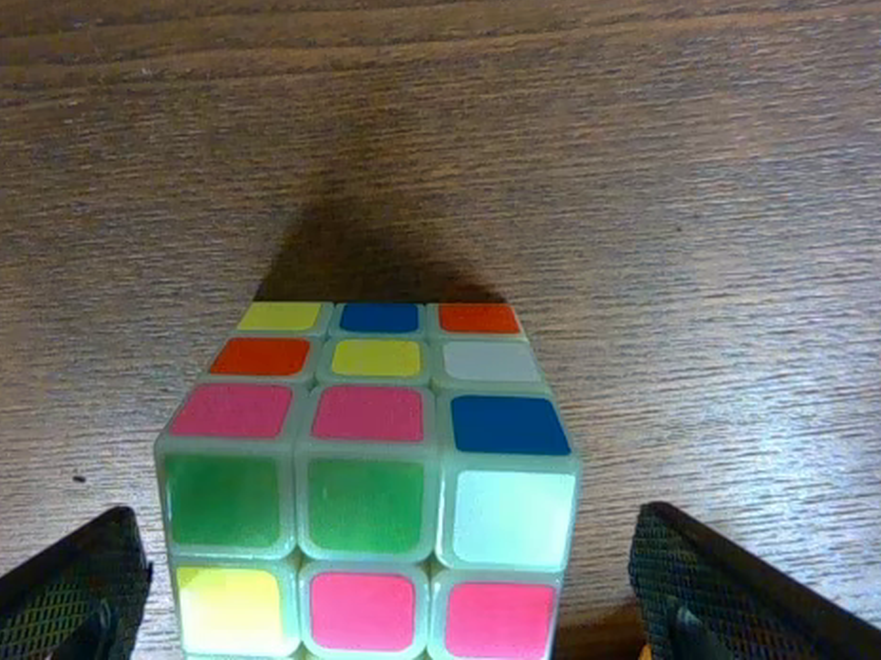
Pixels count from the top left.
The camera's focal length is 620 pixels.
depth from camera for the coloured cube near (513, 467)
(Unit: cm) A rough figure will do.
8 centimeters
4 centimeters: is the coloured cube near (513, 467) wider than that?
no
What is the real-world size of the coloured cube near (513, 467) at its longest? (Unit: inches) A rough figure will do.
1 inch
